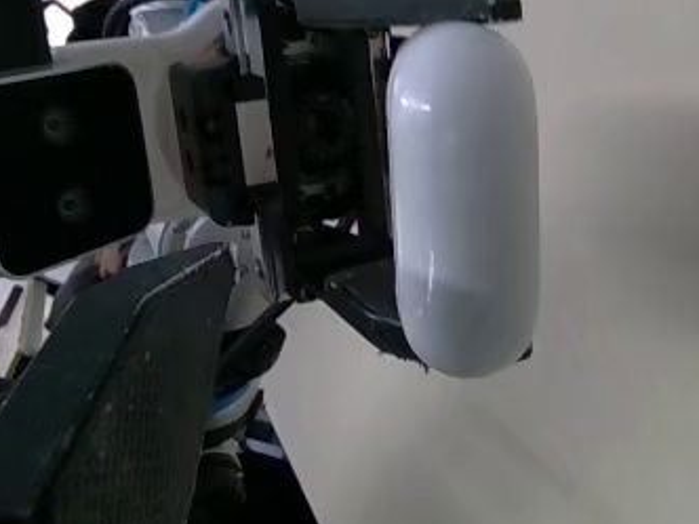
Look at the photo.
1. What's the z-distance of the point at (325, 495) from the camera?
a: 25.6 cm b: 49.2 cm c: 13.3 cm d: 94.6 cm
b
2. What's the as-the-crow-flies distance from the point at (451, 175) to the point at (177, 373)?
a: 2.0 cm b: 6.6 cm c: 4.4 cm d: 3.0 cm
c
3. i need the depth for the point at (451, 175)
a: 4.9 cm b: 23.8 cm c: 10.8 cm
c
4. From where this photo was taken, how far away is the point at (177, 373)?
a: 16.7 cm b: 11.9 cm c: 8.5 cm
c
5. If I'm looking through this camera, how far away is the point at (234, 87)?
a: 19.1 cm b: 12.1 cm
a
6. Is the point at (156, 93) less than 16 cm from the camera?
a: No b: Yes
a
